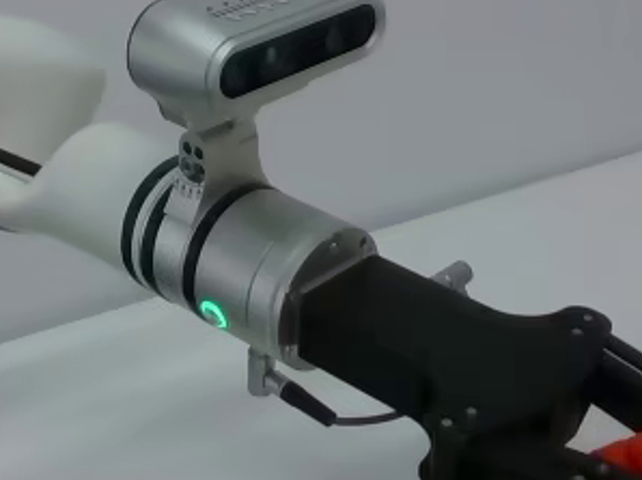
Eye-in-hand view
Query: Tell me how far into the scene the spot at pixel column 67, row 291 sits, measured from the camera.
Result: About 0.884 metres.
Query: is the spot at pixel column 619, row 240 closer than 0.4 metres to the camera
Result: No.
